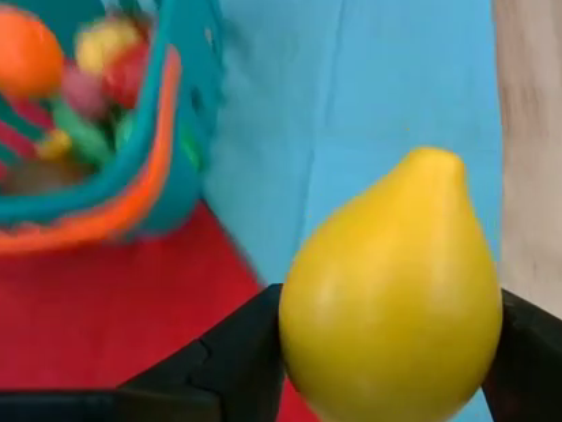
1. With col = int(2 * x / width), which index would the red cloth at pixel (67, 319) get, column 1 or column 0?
Column 0.
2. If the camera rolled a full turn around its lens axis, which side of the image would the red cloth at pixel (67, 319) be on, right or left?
Left.
